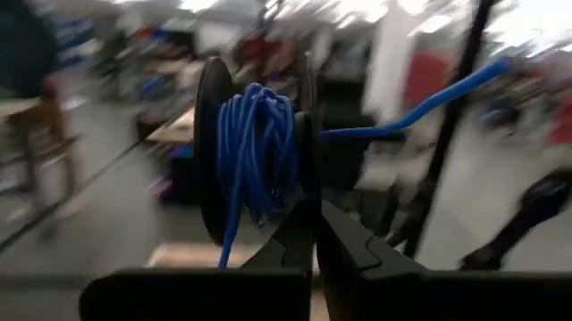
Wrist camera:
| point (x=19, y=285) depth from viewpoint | 165 centimeters |
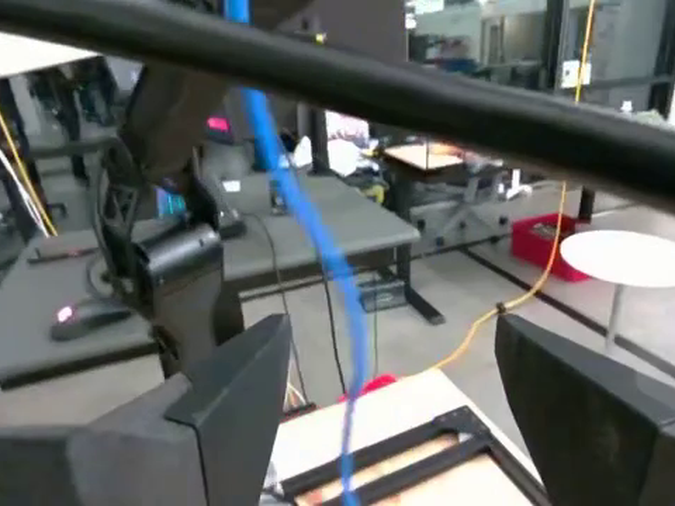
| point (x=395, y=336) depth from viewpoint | 222 centimeters |
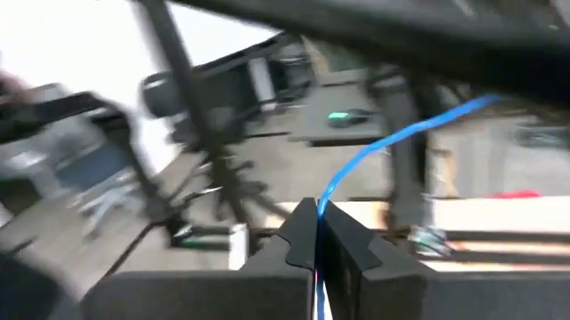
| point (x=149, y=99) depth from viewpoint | 188 centimeters |
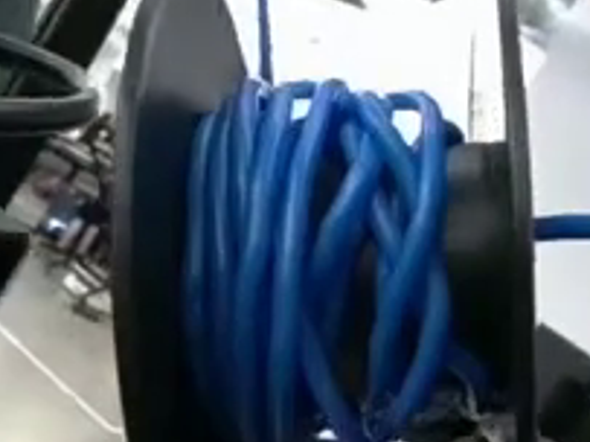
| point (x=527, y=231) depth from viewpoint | 9 centimeters |
